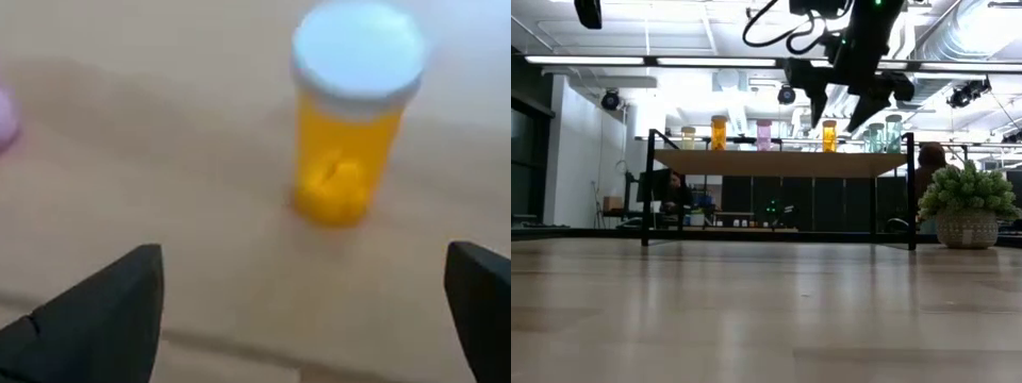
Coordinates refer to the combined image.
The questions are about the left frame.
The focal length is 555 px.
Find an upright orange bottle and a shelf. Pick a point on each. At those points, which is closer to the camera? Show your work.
Upright orange bottle: pixel (351, 108), depth ~ 10.3 cm
Shelf: pixel (133, 205), depth ~ 16.1 cm
Depths: 10.3 < 16.1
Answer: upright orange bottle
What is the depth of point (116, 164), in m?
0.168
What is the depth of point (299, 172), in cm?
15.0
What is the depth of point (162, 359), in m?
0.142
